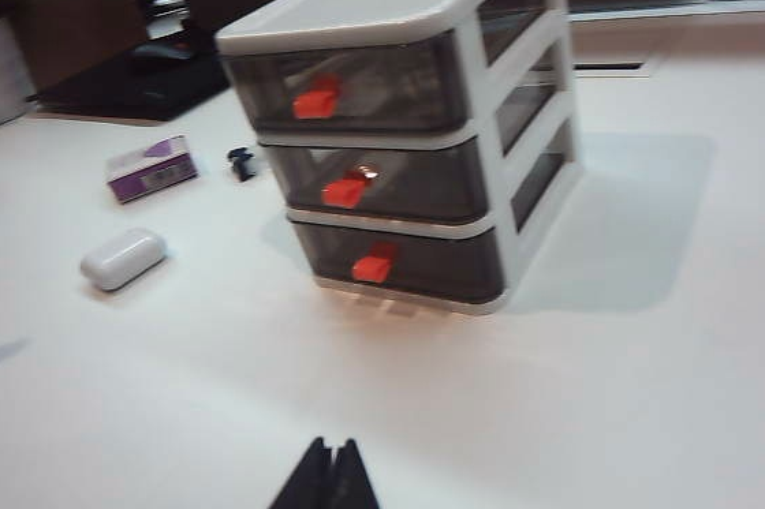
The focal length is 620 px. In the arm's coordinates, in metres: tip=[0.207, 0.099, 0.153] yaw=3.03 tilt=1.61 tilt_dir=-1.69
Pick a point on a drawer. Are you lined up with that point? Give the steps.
Drawer: pixel (407, 123)
Going straight down, the gripper lands: below the picture
Error right in the picture ≈ 0.006 m
Error up in the picture ≈ 0.197 m
Picture right, in the arm's axes = (cos(yaw), sin(yaw)) = (cos(3.03), sin(3.03)) = (-0.994, 0.111)
Picture up, in the arm's axes = (-sin(yaw), cos(yaw)) = (-0.111, -0.994)
Move = error right × picture right + error up × picture up = 0.006 × (-0.994, 0.111) + 0.197 × (-0.111, -0.994) = (-0.028, -0.195) m
Goal = tip + move = (0.207, 0.099) + (-0.028, -0.195) = (0.179, -0.096) m
Distance to move = √((-0.028)² + (-0.195)²) = 0.197 m
Lined up (within 0.02 m)? 0.197 ≥ 0.02, so no
